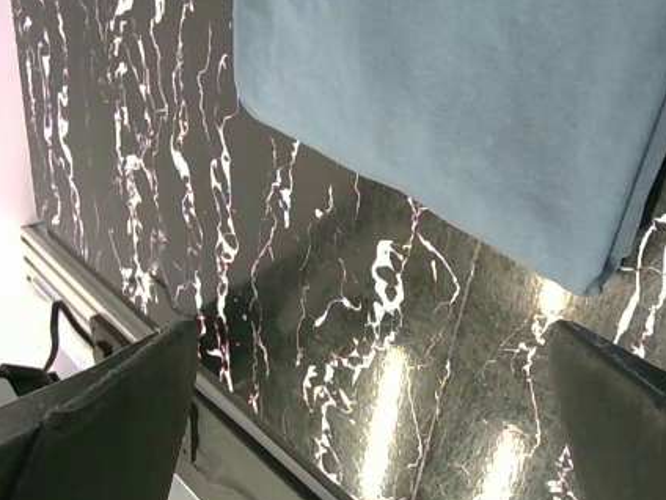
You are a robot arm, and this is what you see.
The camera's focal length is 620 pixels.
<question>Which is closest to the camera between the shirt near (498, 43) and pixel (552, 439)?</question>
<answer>The shirt near (498, 43)</answer>
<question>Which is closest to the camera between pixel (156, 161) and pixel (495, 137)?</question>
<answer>Pixel (495, 137)</answer>
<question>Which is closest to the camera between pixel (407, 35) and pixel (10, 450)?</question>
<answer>Pixel (10, 450)</answer>
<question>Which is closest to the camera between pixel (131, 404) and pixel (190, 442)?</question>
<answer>Pixel (131, 404)</answer>
